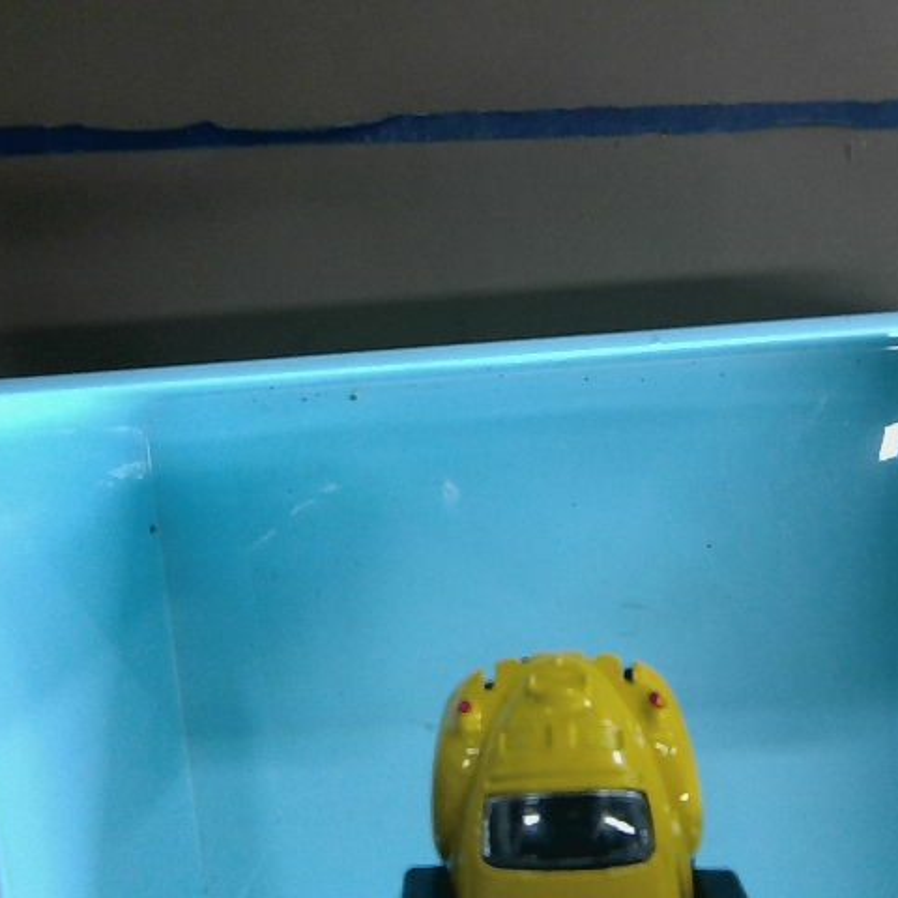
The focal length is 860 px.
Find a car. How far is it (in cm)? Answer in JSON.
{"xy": [564, 758], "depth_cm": 14.1}
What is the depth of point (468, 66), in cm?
29.3
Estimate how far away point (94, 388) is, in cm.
20.8
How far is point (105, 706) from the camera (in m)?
0.28
